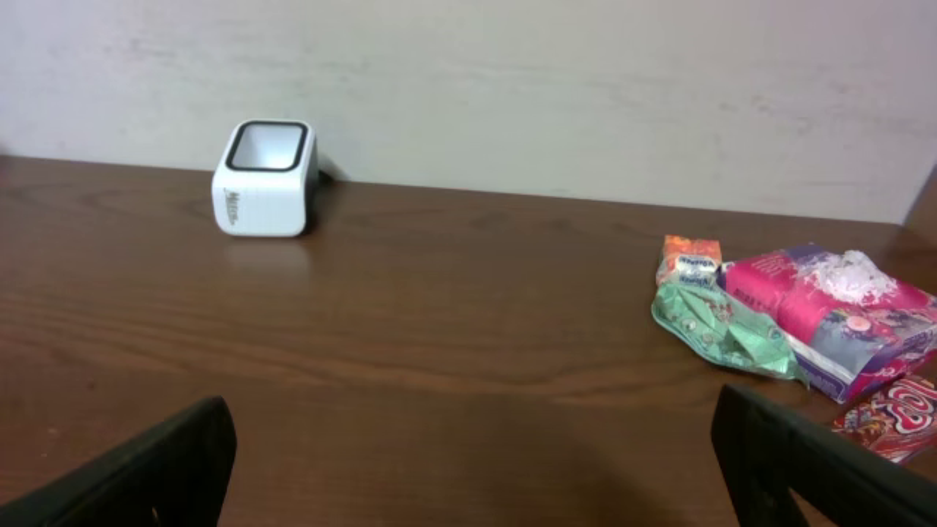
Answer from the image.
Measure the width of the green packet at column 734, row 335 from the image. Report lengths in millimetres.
47 millimeters.
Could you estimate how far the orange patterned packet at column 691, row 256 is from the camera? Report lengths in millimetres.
437 millimeters.
